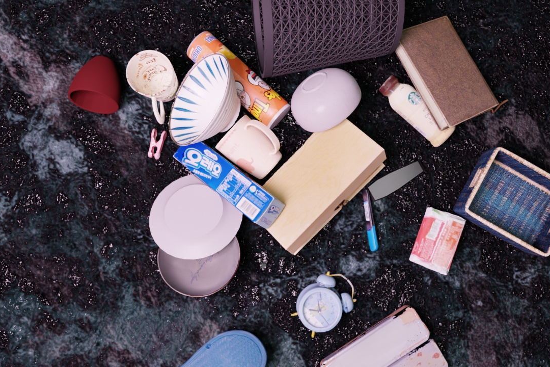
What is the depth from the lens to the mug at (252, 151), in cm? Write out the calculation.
Opposite edges: (230, 128), (276, 165)
Actual span parallel to the image plane ≈ 10.9 cm
Span in pixels = sqrt((276 - 230)^2 + (165 - 128)^2) = 59 px
Focal length ≈ 470 px
Depth = focal length * actual span / span in pixels = 470 * 10.9 / 59 = 86.8 cm
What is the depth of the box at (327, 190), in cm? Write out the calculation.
Opposite edges: (365, 133), (267, 231)
Actual span parallel to the image plane ≈ 26.3 cm
Span in pixels = sqrt((365 - 267)^2 + (231 - 133)^2) = 139 px
Depth = focal length * actual span / span in pixels = 470 * 26.3 / 139 = 88.9 cm
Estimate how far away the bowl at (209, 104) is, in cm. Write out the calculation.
Opposite edges: (204, 56), (204, 140)
Actual span parallel to the image plane ≈ 15.1 cm
Span in pixels = 140 - 56 = 84 px
Depth = focal length * actual span / span in pixels = 470 * 15.1 / 84 = 84.5 cm
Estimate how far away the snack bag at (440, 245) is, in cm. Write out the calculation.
Opposite edges: (446, 211), (427, 268)
Actual span parallel to the image plane ≈ 11.6 cm
Span in pixels = sqrt((446 - 427)^2 + (268 - 211)^2) = 60 px
Depth = focal length * actual span / span in pixels = 470 * 11.6 / 60 = 90.9 cm
